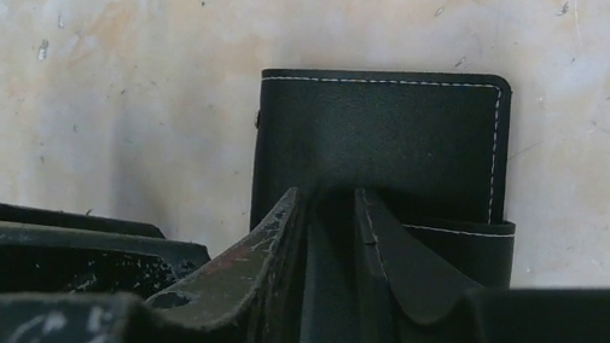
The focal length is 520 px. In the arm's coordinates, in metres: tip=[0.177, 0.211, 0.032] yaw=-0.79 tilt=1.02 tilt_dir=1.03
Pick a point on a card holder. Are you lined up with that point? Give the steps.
Card holder: at (378, 129)
Spot straight below the gripper: (349, 197)
Gap right in the picture: about 0.009 m
Gap up in the picture: about 0.021 m
Picture right, in the arm's axes = (cos(yaw), sin(yaw)) = (cos(-0.79), sin(-0.79)) = (0.704, -0.710)
Picture up, in the arm's axes = (-sin(yaw), cos(yaw)) = (0.710, 0.704)
Move = gap right * picture right + gap up * picture up = 0.009 * (0.704, -0.710) + 0.021 * (0.710, 0.704) = (0.021, 0.008) m
New position = tip + move = (0.177, 0.211) + (0.021, 0.008) = (0.198, 0.219) m
Distance to move = sqrt(0.021^2 + 0.008^2) = 0.022 m
Lined up (within 0.02 m)? 0.022 >= 0.02, so no
